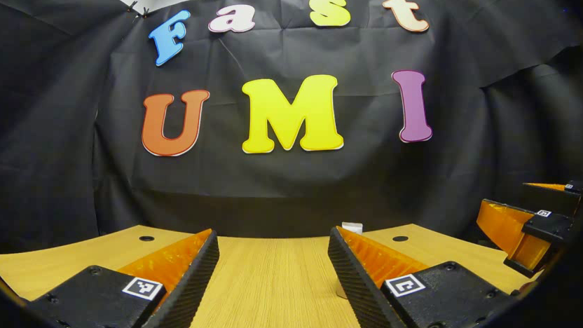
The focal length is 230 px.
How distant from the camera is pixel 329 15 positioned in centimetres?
59.7

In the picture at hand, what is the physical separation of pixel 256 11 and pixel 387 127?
63.3cm

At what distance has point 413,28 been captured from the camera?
570 millimetres

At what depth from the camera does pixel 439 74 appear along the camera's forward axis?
560mm

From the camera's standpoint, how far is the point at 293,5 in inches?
23.82

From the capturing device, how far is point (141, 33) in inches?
24.73

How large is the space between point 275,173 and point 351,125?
26.4cm

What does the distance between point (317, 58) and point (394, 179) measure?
0.47 m

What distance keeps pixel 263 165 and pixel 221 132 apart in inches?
6.65

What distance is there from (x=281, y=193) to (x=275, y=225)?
0.362ft

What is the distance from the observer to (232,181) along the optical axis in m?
0.63

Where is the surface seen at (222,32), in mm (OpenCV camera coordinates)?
(-235, -513, 624)

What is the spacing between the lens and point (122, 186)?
0.64m

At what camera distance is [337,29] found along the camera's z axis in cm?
60.2

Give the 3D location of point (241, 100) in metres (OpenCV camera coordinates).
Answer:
(-0.150, -0.215, 0.635)

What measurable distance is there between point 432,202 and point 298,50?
27.10 inches

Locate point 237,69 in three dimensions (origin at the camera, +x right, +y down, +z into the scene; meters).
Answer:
(-0.167, -0.334, 0.624)

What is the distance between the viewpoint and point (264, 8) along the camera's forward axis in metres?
0.61
